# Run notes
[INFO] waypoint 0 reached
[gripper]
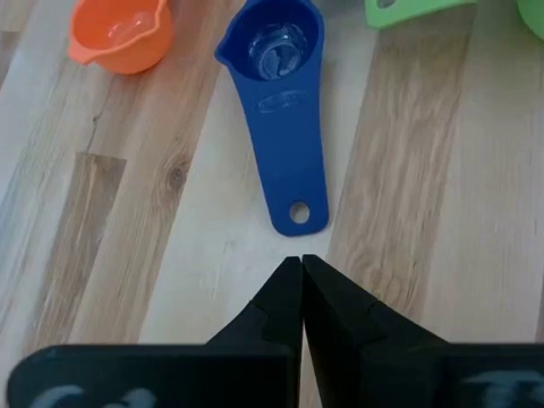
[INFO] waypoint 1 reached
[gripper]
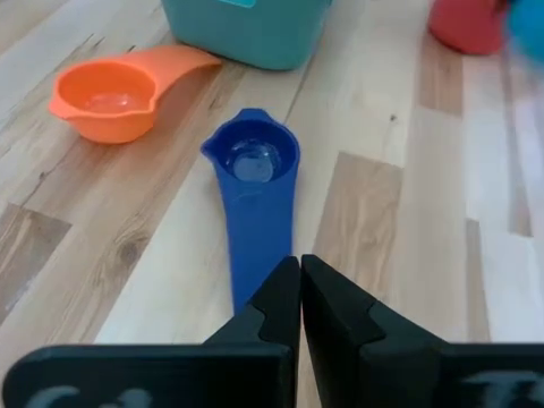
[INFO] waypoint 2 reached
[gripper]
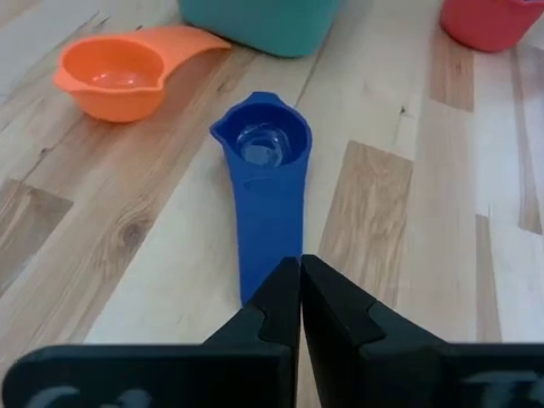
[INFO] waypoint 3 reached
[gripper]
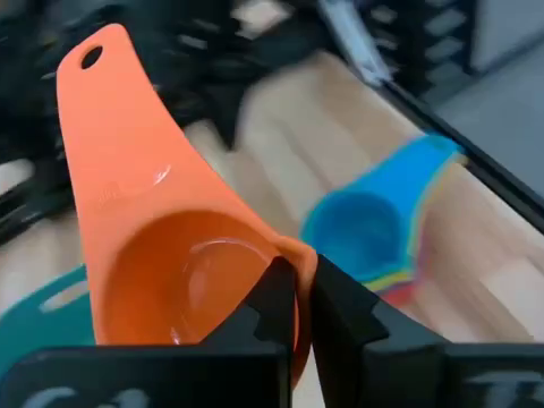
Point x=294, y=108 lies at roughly 41.9 centimetres from the camera.
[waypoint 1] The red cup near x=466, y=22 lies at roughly 32.9 centimetres from the camera.
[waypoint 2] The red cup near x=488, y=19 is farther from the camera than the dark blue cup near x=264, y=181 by 12.8 centimetres.
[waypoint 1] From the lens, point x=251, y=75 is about 29.2 centimetres away.
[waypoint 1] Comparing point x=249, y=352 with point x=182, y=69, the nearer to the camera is point x=249, y=352.
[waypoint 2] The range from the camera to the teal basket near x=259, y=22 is 26.4 centimetres.
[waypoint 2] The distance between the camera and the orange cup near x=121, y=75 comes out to 23.7 centimetres.
